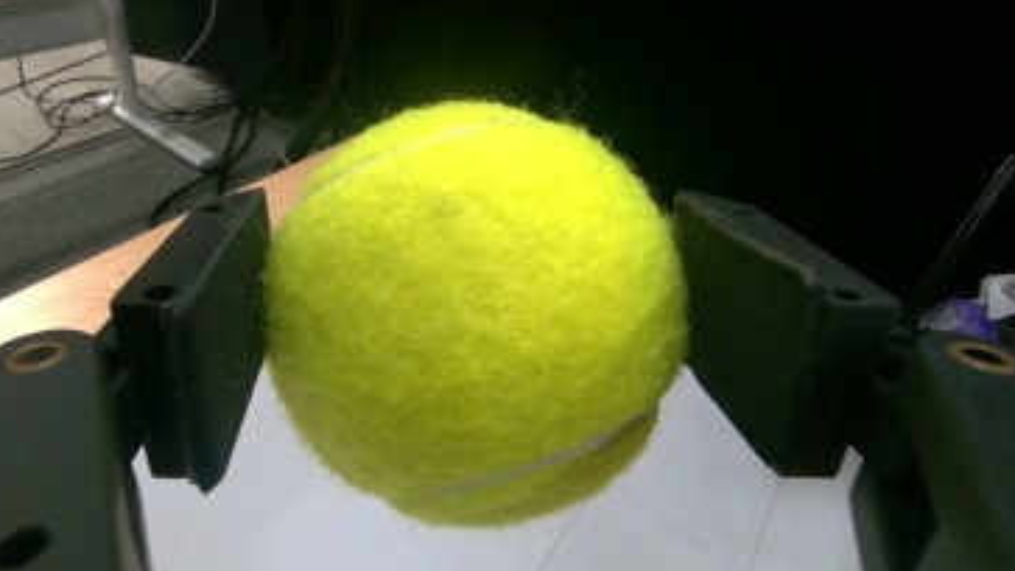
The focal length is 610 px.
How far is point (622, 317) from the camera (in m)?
0.090
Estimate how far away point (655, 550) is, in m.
0.337
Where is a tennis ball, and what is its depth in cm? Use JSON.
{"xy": [476, 289], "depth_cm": 8.6}
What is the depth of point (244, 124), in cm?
198.5
